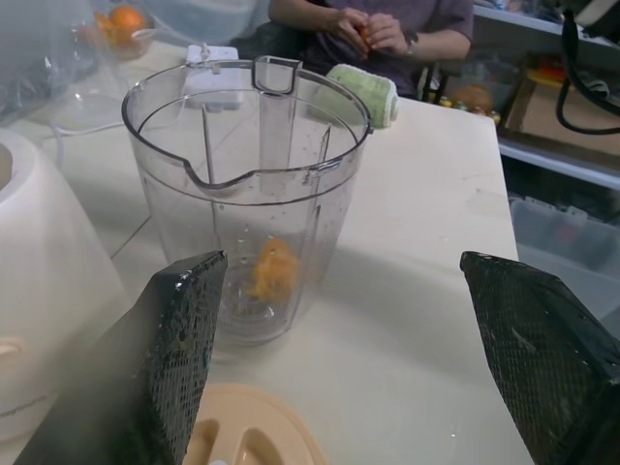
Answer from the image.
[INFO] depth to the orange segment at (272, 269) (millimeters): 214
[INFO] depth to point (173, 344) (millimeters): 64
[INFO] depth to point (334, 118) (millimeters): 230
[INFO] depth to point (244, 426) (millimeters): 215
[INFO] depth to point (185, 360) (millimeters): 69
